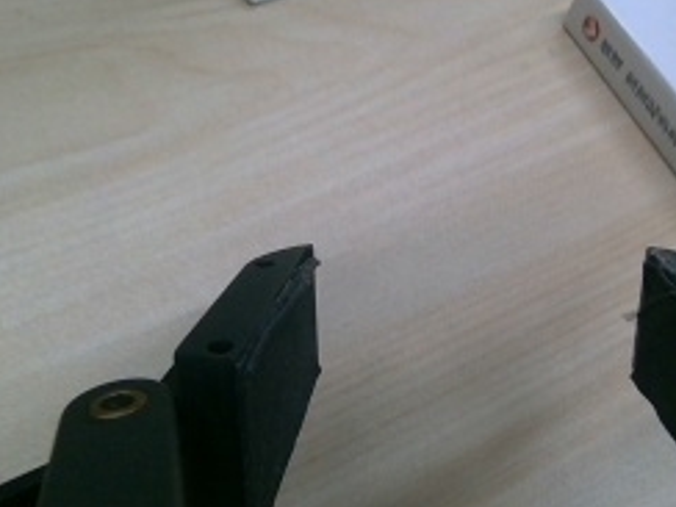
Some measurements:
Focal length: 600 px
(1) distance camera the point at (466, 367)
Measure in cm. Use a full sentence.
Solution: The point at (466, 367) lies at roughly 12.2 centimetres from the camera.
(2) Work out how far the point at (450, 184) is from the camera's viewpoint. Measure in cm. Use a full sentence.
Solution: The point at (450, 184) sits 14.1 centimetres from the camera.
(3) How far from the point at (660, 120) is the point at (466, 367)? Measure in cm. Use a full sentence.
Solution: A string stretched from the point at (466, 367) to the point at (660, 120) would measure 8.1 centimetres.
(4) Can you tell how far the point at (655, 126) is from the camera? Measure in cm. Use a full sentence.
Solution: Measured from the camera, the point at (655, 126) is 14.4 centimetres away.
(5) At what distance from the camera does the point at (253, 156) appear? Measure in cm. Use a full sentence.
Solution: The camera is separated from the point at (253, 156) by 14.2 centimetres.
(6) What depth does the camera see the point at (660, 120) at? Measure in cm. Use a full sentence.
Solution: The distance from the camera to the point at (660, 120) is 14.2 centimetres.
